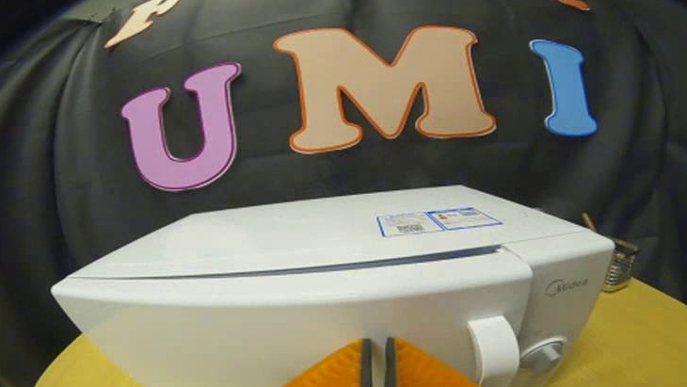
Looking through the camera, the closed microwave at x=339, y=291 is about 13 centimeters away.
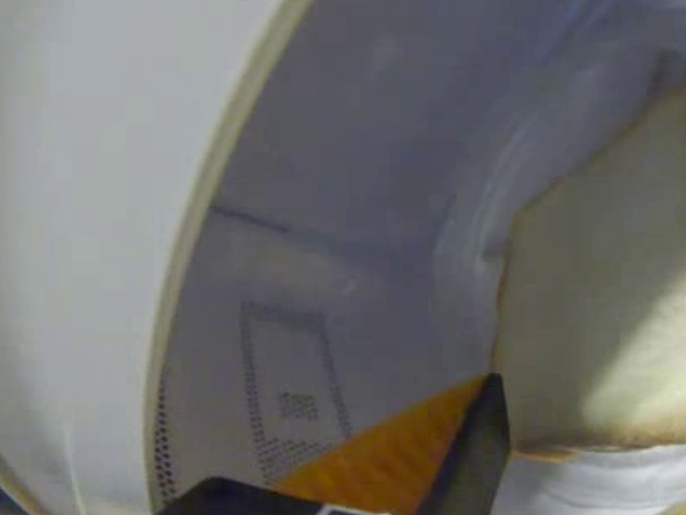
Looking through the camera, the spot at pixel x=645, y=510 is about 17 centimeters away.
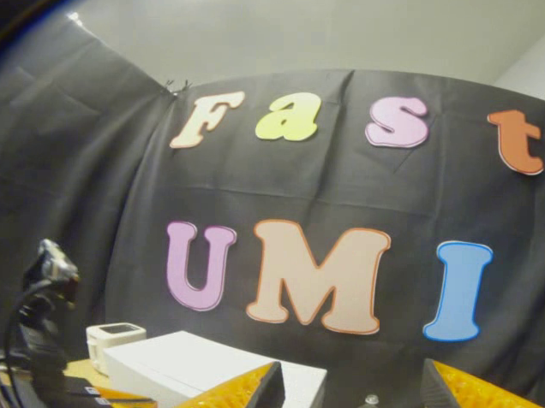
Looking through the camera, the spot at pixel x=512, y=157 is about 55 centimeters away.
